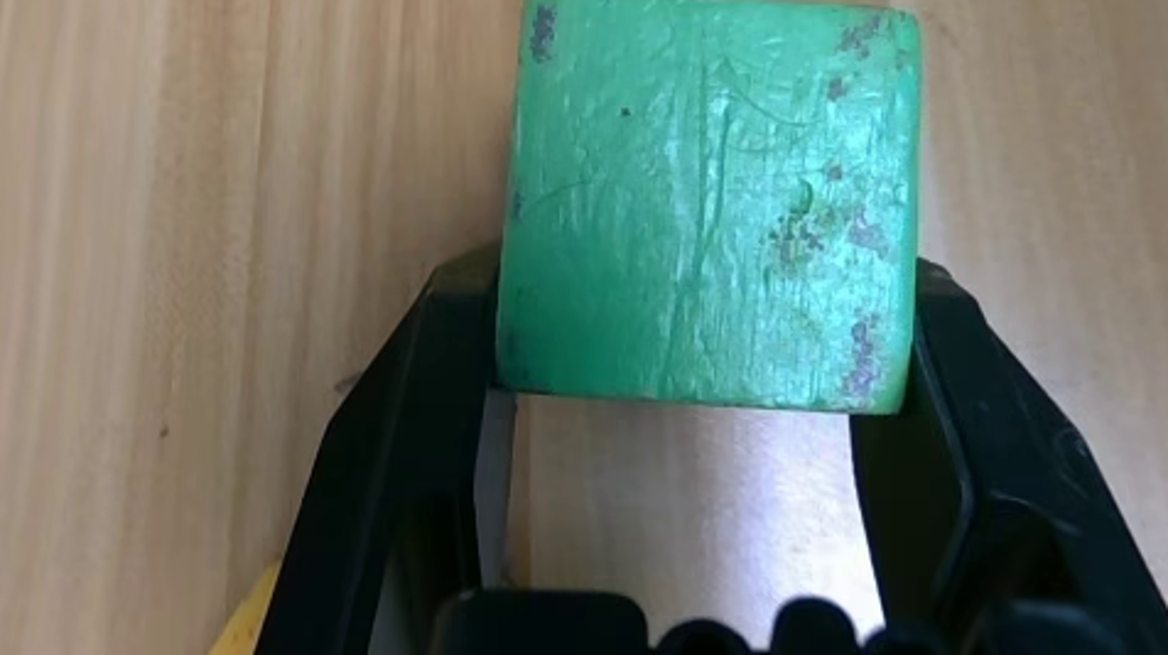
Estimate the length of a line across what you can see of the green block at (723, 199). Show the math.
True size ≈ 3.8 cm
Edge pixels: (508, 186), (915, 212)
Apparent size = sqrt((915 - 508)^2 + (212 - 186)^2) = 408 px
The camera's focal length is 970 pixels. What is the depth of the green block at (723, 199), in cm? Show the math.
Depth = focal length * true size / apparent size = 970 * 3.8 / 408 = 9.0 cm
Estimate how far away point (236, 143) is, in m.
0.21
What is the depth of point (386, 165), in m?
0.20
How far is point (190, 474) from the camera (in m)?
0.19
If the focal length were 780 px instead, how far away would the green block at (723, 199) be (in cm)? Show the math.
Depth = focal length * true size / apparent size = 780 * 3.8 / 408 = 7.3 cm
